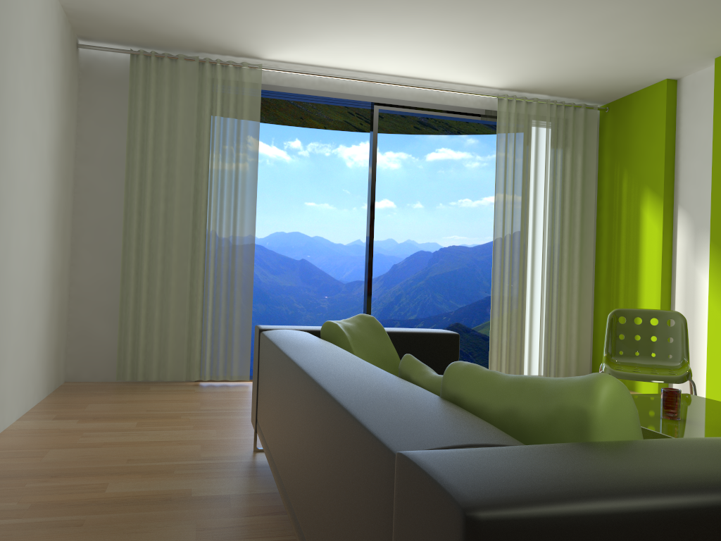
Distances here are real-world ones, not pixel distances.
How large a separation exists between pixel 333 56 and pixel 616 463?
15.1ft

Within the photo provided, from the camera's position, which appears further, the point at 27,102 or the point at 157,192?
the point at 157,192

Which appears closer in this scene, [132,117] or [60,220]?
[60,220]

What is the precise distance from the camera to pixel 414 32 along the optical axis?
14.5ft

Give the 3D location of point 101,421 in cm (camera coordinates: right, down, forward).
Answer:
(-149, 87, 359)

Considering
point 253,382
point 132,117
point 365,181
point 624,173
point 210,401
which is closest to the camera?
point 253,382

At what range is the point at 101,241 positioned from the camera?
4.90 m

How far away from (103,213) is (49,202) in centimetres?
80

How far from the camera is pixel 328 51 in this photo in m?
4.84

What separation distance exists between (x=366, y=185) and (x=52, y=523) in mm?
10045

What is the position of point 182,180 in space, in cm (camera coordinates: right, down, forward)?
(-141, -71, 494)

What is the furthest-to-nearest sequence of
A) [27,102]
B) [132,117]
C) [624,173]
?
[624,173] > [132,117] > [27,102]

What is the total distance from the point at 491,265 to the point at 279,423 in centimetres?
978

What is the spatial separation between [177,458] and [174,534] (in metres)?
0.89

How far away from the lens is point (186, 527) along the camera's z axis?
6.97 feet

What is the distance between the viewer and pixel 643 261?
5359 millimetres

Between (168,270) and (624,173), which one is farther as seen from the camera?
(624,173)

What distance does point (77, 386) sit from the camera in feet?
15.3

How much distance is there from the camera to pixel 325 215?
11.7 m

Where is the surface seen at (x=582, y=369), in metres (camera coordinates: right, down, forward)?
(2.07, 0.92, 5.82)

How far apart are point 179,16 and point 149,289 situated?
203cm

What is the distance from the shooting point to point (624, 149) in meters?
5.65

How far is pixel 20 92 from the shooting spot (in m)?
3.37
